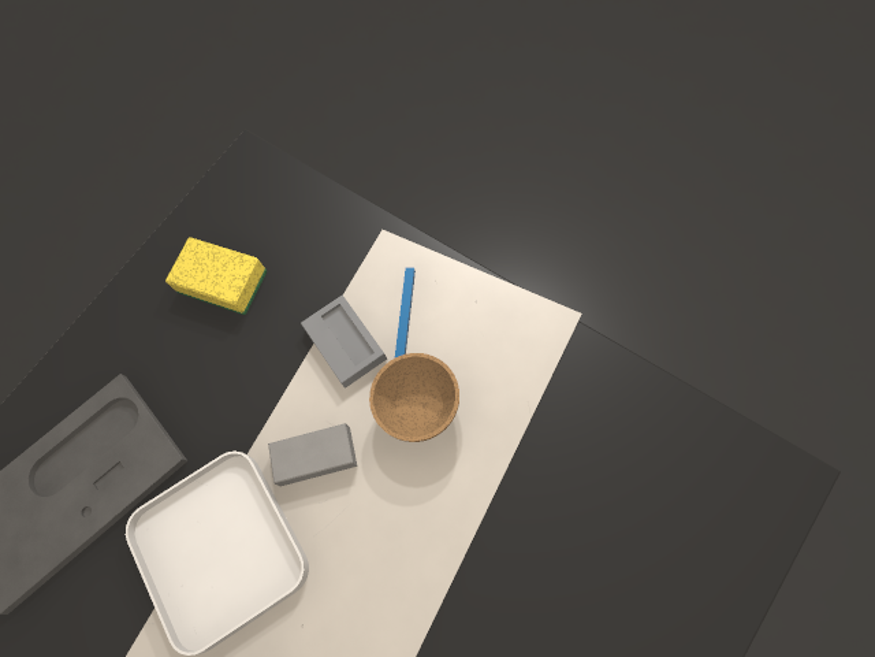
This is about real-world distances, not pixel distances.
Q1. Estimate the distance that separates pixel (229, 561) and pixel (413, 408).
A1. 224mm

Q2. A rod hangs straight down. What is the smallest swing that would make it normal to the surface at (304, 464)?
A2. 0°

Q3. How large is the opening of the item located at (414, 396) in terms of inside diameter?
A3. 78mm

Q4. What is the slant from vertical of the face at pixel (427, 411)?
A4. 90°

